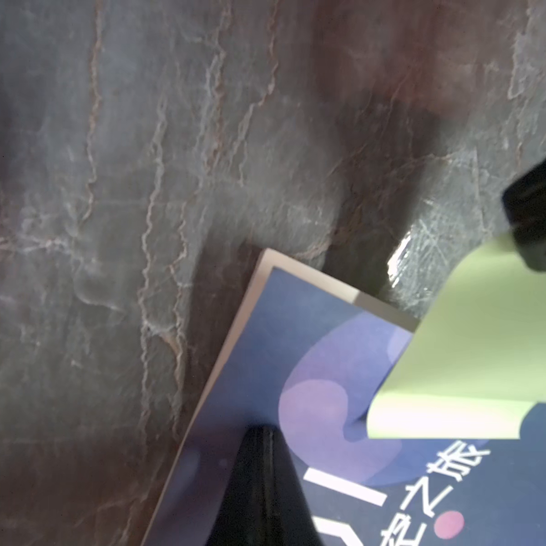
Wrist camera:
For the fingers to point straight at the blue cover at 538,496, how much horizontal and vertical travel is needed?
1) right by 10 centimeters, down by 3 centimeters 2) left by 10 centimeters, down by 3 centimeters 3) left by 10 centimeters, up by 3 centimeters 4) right by 10 centimeters, up by 3 centimeters
1) right by 10 centimeters, down by 3 centimeters
